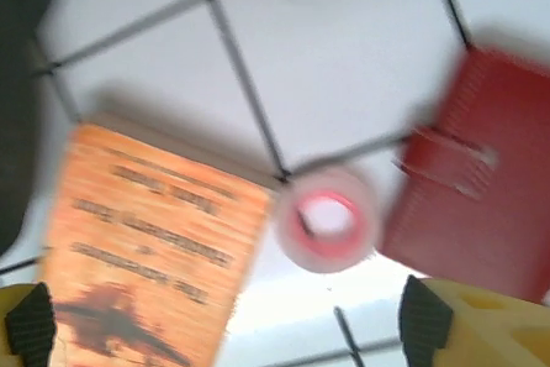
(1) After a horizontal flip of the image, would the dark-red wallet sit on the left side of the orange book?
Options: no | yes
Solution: yes
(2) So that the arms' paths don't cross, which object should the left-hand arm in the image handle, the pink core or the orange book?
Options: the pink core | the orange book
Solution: the orange book
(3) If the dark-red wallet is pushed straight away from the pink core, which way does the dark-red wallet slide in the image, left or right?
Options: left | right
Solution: right
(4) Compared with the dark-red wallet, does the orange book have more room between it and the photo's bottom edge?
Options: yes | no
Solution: no
